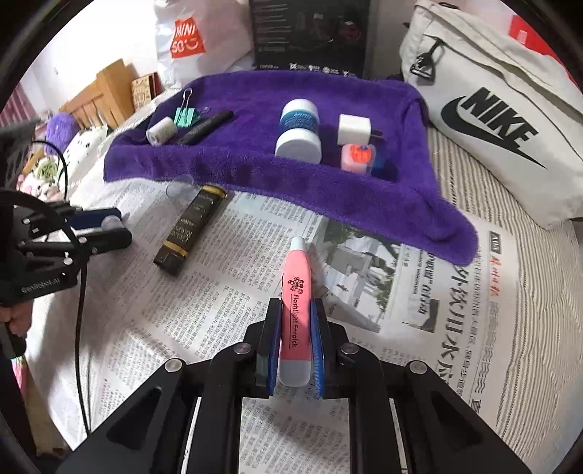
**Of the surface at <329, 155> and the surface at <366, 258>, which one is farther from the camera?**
the surface at <329, 155>

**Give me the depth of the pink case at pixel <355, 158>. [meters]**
0.160 meters

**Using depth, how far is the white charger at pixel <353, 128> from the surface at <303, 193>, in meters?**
0.086 meters

